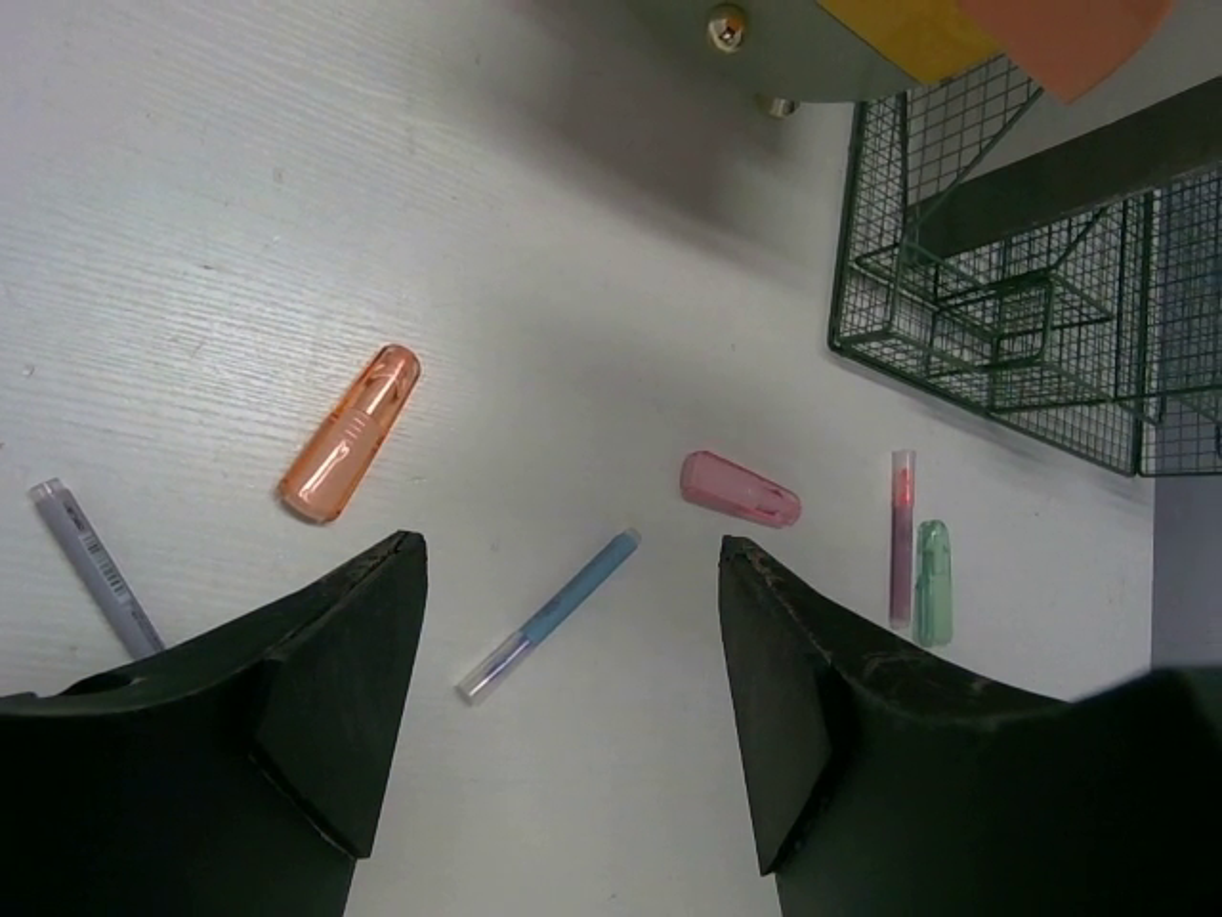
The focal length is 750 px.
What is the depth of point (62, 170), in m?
0.283
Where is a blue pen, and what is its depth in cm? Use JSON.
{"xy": [506, 658], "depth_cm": 35.8}
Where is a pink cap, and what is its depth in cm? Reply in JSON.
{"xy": [718, 486], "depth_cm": 42.1}
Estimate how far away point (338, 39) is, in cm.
33.9
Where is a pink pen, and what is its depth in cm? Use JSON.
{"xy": [902, 459], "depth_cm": 51.0}
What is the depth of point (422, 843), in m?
0.336
